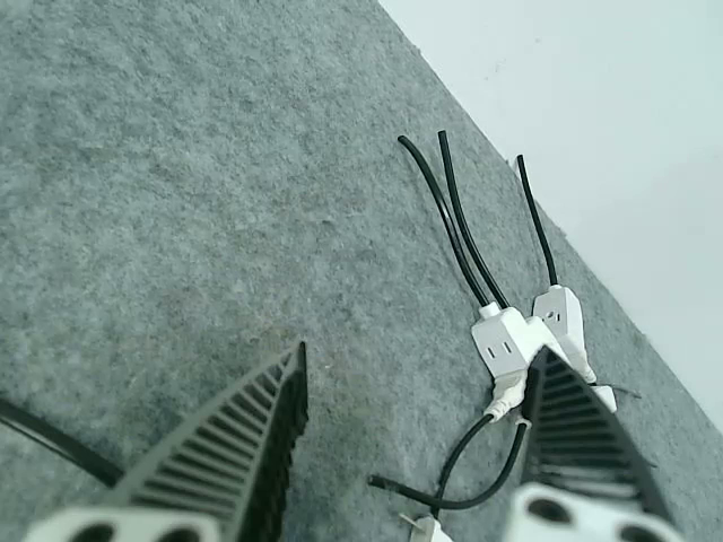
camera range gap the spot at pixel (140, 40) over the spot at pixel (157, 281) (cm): 3.5
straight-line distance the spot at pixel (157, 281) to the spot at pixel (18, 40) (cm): 9.8
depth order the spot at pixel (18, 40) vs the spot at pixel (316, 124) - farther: spot at pixel (316, 124)
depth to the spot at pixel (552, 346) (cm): 31.9
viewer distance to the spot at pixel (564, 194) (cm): 45.8
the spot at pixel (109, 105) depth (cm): 19.4
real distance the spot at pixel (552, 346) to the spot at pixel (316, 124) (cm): 19.7
